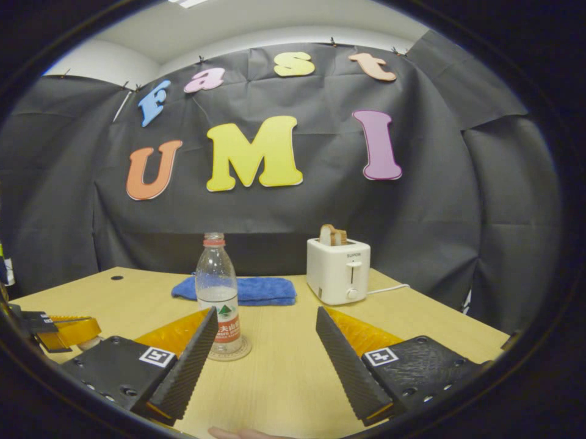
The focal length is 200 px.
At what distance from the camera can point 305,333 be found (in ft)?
1.00

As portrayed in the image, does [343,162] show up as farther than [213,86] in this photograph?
No

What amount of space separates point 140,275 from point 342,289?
2.300 feet

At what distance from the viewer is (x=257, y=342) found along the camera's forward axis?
0.27m

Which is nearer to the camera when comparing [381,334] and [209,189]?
[381,334]

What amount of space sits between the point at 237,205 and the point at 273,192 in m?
0.14

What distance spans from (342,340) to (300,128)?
70.3cm

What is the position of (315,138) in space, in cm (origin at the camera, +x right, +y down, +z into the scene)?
(8.4, -31.7, 62.1)

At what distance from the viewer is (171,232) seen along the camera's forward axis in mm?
680

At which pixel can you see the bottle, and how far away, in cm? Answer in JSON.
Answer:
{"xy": [216, 280], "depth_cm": 22.8}

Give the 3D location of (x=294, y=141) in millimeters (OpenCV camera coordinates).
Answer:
(12, -308, 631)

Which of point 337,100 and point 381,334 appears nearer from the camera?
point 381,334

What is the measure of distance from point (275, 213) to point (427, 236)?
543 millimetres

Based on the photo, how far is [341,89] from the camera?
619mm

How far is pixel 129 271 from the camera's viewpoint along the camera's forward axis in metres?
0.58

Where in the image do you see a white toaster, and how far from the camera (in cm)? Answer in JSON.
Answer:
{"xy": [338, 271], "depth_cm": 40.9}

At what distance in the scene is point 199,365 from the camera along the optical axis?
7.2 cm

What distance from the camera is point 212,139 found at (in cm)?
67.2

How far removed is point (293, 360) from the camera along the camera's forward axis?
0.22 metres
